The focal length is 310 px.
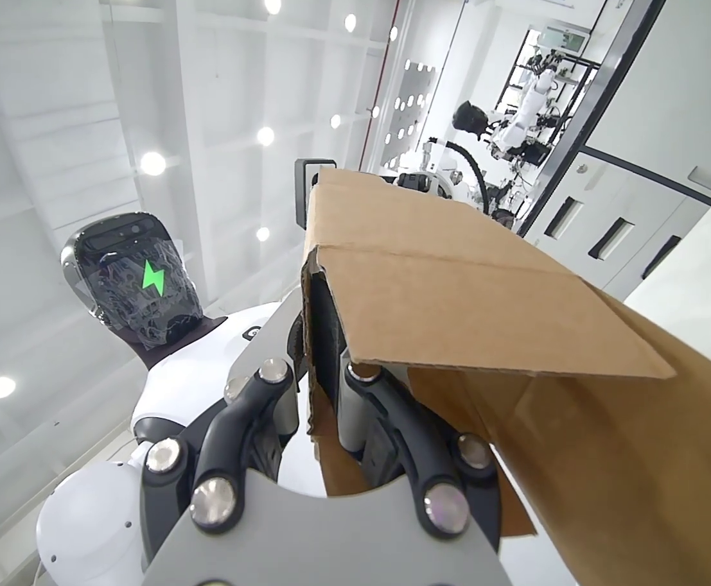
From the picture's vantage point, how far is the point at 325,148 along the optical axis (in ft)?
17.694

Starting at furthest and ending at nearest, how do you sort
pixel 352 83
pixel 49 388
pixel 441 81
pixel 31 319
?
pixel 441 81 > pixel 352 83 > pixel 49 388 > pixel 31 319

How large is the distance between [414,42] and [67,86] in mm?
6031

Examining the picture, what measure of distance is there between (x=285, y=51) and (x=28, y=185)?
137.25 inches

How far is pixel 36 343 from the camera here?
2.616 metres

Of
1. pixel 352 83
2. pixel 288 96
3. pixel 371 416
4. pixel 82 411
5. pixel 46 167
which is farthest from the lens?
pixel 352 83

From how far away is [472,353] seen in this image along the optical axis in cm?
8.9

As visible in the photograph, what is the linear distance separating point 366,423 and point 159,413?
0.368 m

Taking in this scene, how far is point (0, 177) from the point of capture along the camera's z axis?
2.033 m

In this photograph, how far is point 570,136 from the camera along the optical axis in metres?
0.826

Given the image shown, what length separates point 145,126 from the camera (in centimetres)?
292.5

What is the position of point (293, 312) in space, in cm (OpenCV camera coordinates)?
(-2.6, 0.8, 12.0)

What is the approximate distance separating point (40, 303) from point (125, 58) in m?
2.383

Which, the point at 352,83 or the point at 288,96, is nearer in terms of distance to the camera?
the point at 288,96

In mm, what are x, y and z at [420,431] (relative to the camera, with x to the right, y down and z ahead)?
(15, 33, 74)

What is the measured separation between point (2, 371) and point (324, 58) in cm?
557.9

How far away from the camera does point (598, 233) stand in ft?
2.764

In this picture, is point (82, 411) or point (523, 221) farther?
point (82, 411)

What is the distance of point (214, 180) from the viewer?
3761mm

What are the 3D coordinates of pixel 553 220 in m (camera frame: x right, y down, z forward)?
(0.558, -0.204, 0.888)

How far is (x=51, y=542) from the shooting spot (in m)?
0.248

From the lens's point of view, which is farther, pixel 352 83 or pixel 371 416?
pixel 352 83

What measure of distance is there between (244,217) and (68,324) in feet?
8.007
